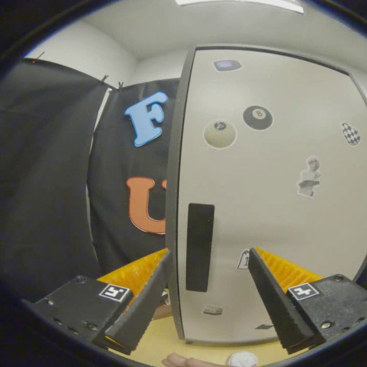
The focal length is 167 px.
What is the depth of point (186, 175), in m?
0.235
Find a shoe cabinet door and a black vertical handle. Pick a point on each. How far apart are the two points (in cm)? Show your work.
Shoe cabinet door: at (282, 203), depth ≈ 21.2 cm
Black vertical handle: at (200, 247), depth ≈ 22.9 cm
Offset across the image ≈ 13.5 cm
Depth offset = 22.9 − 21.2 = 1.7 cm
Total distance = √(offset across the image² + depth offset²) = √(13.5² + 1.7²) = 13.6 cm
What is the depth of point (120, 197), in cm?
88.3
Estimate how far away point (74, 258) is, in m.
0.712
